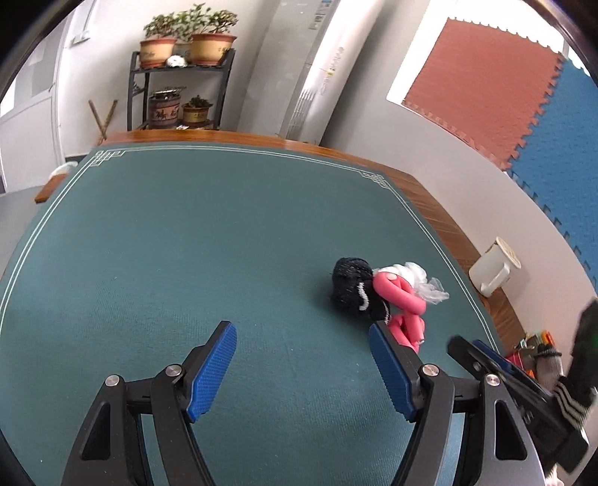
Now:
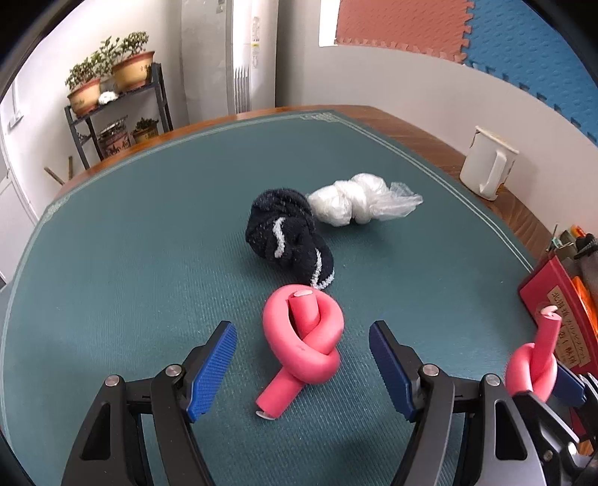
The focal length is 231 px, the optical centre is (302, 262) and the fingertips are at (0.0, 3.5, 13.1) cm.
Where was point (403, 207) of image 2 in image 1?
[435, 299]
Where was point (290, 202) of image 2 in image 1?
[366, 272]
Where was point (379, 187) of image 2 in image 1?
[424, 278]
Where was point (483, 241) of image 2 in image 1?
[472, 329]
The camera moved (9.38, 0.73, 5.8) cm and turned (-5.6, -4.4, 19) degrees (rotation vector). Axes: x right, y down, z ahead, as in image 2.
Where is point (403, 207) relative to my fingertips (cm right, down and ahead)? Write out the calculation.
Match in image 1: (435, 299)
Lens distortion: too large to triangulate
Depth ≈ 16.4 cm
Right of the camera ≈ 7.9 cm
Down from the camera ≈ -4.3 cm
From the fingertips = (right, down, depth) − fingertips = (7.9, -4.3, 16.4) − (0.0, 3.5, 13.1) = (7.9, -7.8, 3.3) cm
Between the fingers? no
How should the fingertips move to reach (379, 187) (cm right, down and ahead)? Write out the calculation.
Match in image 1: (424, 278)
Lens distortion: too large to triangulate
Depth ≈ 18.2 cm
Right of the camera ≈ 6.6 cm
Down from the camera ≈ -6.5 cm
From the fingertips = (right, down, depth) − fingertips = (6.6, -6.5, 18.2) − (0.0, 3.5, 13.1) = (6.6, -10.0, 5.1) cm
Between the fingers? no
